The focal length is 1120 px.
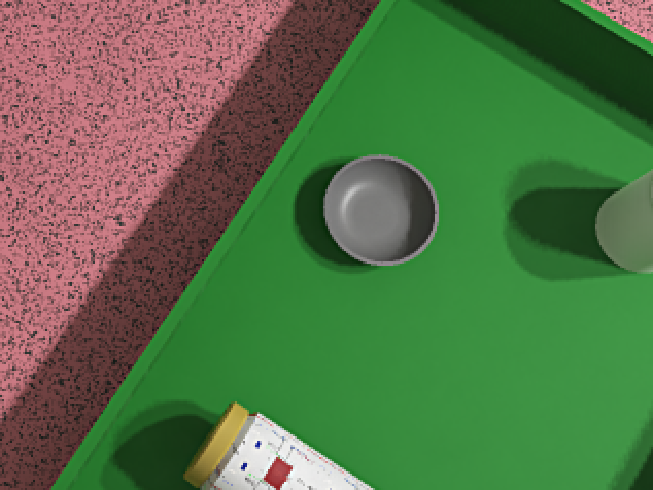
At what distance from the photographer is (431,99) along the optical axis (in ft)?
3.12

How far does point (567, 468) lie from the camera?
35.42 inches

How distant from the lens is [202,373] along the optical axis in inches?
33.94

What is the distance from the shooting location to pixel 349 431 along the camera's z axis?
34.40 inches
